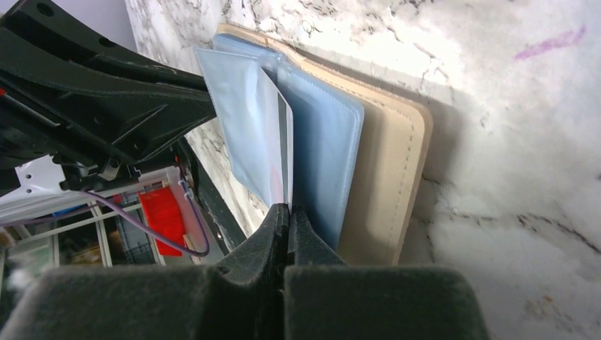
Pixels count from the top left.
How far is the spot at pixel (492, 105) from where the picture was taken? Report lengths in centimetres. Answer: 7.1 centimetres.
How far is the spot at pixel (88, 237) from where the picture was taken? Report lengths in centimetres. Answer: 241.3 centimetres.
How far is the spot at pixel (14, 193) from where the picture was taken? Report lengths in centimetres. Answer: 37.7 centimetres.
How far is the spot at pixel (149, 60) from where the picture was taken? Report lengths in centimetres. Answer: 19.8 centimetres.
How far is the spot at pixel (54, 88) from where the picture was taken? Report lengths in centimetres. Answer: 17.5 centimetres.
